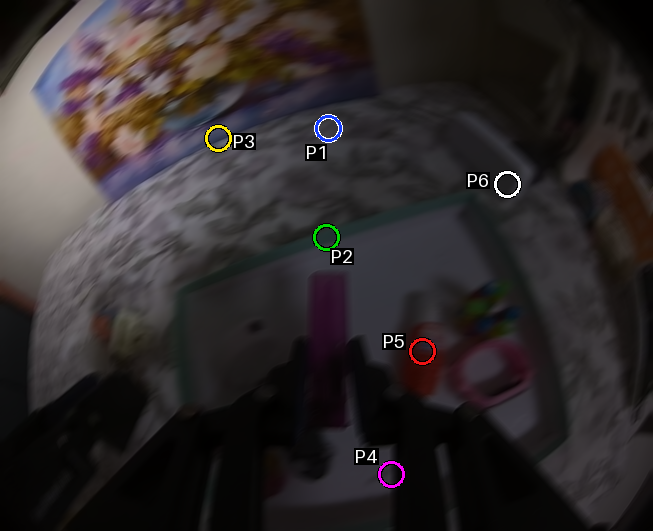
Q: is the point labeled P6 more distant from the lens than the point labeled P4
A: yes
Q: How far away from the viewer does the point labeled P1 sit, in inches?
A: 11.8
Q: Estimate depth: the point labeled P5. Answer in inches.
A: 6.1
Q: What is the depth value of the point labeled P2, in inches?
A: 7.9
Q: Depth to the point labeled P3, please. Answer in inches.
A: 13.6
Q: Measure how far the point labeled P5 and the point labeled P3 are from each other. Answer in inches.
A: 16.6
